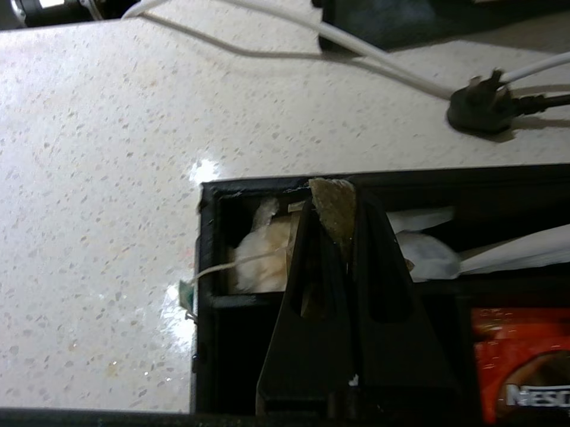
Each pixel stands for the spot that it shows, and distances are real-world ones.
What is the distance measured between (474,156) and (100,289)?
0.232m

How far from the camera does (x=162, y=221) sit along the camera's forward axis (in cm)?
22.3

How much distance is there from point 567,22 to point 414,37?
123 millimetres

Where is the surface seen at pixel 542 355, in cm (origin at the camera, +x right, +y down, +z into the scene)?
(9.0, 5.0, 12.6)

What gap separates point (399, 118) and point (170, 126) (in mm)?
152

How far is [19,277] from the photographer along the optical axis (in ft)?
0.703

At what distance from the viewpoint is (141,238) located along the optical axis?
0.717ft

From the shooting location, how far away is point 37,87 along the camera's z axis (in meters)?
0.284

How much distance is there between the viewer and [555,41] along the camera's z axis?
271 millimetres

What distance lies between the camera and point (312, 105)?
0.836 feet

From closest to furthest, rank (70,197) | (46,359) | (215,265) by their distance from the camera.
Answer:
(215,265) → (46,359) → (70,197)

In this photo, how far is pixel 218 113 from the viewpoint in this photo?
257 millimetres

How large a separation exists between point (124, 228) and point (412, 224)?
0.164 meters

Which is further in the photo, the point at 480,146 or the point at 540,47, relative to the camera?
the point at 540,47

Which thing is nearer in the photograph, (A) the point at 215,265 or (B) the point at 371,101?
(A) the point at 215,265

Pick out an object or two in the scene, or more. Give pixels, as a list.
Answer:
- black organiser tray [261,181]
- tea bag [332,193]

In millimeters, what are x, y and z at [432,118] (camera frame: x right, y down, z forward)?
(98, -63, 247)

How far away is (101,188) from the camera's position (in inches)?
9.33
